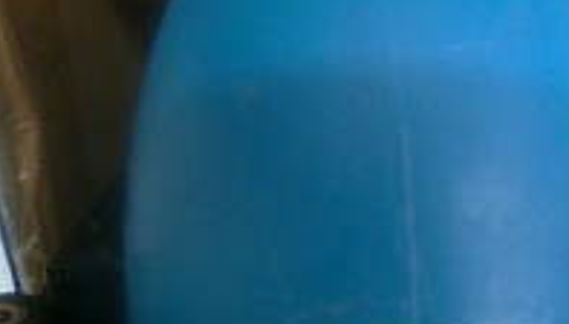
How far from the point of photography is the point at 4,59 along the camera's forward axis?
7.8 cm

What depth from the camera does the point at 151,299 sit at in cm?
7.0

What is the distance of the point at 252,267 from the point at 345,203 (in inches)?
0.46

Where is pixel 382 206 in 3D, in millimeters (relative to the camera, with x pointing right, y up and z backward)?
(10, -5, -64)

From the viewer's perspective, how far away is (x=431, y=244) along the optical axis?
0.207 ft

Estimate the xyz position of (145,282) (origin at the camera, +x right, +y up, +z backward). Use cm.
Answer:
(-1.6, -1.4, -7.1)

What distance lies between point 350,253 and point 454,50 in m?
0.024

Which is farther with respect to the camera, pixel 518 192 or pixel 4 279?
pixel 4 279

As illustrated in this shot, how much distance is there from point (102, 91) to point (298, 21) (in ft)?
0.130

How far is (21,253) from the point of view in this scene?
0.230 feet

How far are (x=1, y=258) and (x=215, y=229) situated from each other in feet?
0.785

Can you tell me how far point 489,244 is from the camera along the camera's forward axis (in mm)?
64

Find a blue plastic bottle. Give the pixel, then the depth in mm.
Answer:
(391, 122), 66 mm

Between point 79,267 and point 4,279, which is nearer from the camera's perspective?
point 79,267

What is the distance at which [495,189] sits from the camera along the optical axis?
0.212 ft

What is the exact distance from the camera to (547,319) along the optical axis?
0.064m

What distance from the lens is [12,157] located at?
8.1 cm
